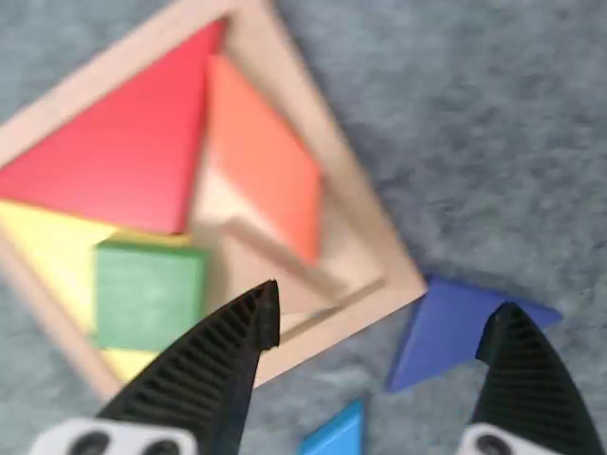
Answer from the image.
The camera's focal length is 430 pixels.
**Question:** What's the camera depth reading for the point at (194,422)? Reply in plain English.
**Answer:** Estimated at 7.9 centimetres.

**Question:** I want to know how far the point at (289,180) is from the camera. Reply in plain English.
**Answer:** I'd estimate 14.2 centimetres.

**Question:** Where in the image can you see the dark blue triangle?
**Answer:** (455,321)

